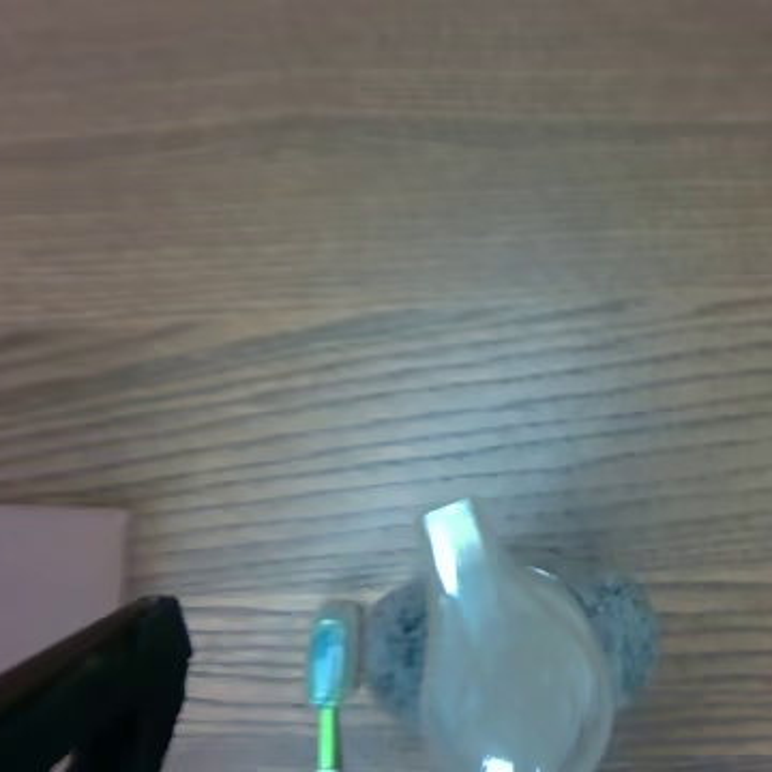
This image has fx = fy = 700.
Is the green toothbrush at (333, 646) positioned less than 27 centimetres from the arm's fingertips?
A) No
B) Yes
B
